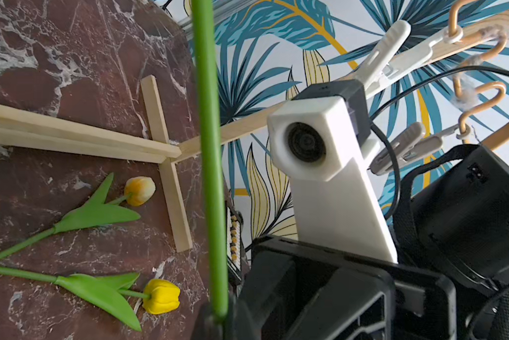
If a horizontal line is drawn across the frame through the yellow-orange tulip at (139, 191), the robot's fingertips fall below it.
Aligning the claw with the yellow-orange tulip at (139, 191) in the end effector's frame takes 10.5 centimeters left and 17.2 centimeters down.
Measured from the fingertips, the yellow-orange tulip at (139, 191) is 34.5 centimeters away.
